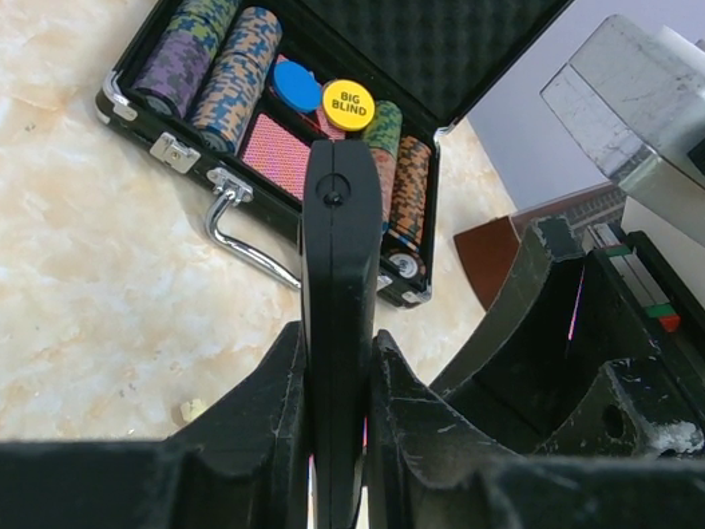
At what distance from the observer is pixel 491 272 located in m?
0.600

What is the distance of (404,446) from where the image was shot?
80 millimetres

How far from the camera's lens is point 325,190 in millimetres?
100

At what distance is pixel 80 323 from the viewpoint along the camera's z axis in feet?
1.073

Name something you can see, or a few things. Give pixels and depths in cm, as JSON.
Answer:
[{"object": "remote control", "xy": [341, 243], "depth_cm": 9.6}]

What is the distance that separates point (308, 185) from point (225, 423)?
0.042 m

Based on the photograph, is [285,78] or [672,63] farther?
[285,78]

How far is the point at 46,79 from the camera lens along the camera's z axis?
1.224 ft

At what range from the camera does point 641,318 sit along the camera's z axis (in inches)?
5.58

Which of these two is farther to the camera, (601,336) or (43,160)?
(43,160)

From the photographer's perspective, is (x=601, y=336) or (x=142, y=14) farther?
(x=142, y=14)

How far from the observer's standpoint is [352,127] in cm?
53.0

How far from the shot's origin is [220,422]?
8.6 cm

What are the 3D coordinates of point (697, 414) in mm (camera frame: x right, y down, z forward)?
(73, 32, 123)

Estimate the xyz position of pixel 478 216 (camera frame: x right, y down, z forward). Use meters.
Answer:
(0.146, -0.056, 0.682)

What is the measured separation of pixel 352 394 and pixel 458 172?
616 mm

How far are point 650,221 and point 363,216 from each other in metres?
0.100

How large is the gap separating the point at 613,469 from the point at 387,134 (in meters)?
0.520
